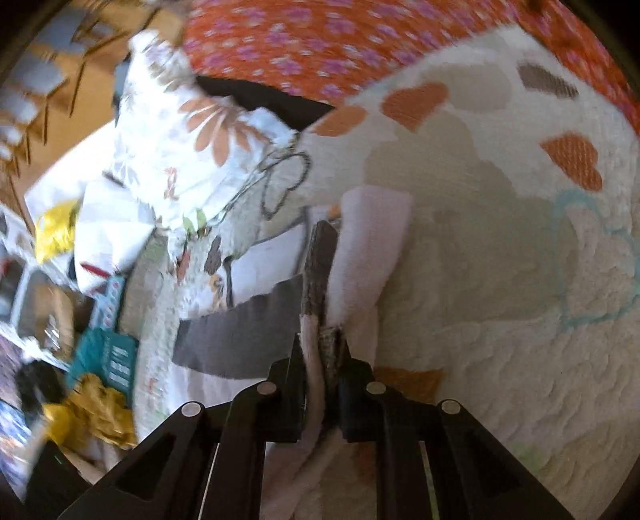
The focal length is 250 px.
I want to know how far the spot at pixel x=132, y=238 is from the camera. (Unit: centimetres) 66.0
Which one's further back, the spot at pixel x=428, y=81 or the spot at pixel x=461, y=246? spot at pixel x=428, y=81
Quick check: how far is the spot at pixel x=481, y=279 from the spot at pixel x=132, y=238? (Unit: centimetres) 91.2
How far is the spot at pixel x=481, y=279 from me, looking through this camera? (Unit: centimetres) 13.0
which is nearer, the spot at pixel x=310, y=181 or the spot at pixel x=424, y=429 spot at pixel x=424, y=429
